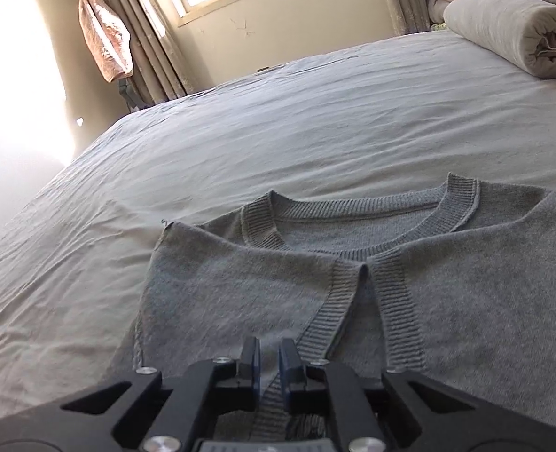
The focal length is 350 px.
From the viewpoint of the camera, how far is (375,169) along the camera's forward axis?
1.040 feet

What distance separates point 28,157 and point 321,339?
1.921 metres

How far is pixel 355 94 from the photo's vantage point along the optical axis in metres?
0.552

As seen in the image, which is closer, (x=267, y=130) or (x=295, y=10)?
(x=267, y=130)

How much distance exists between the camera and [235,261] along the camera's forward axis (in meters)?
0.254

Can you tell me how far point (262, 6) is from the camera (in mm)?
1920

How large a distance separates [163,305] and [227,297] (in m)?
0.048

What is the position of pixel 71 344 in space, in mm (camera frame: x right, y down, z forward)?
(-180, 100, 253)

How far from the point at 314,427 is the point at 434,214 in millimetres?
172

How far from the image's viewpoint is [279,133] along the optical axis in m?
0.502

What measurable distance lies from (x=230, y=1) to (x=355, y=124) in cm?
204.7

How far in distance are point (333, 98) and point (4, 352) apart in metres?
0.608

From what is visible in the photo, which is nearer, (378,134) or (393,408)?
(393,408)

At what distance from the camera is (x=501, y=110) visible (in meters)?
0.345

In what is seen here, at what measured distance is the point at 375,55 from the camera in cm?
84.7

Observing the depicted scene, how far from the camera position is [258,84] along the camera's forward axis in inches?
38.26

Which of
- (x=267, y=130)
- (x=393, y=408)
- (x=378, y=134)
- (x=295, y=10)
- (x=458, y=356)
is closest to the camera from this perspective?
(x=393, y=408)

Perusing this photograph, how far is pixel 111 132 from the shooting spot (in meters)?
1.256

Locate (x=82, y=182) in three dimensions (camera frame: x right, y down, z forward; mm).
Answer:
(-503, -124, 799)

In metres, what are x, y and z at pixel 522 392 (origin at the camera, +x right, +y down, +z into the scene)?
(0.104, 0.066, 0.107)

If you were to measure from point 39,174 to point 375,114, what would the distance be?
178.6 centimetres

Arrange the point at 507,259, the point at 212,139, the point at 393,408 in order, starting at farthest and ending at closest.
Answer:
1. the point at 212,139
2. the point at 507,259
3. the point at 393,408

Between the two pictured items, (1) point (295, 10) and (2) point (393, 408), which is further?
(1) point (295, 10)
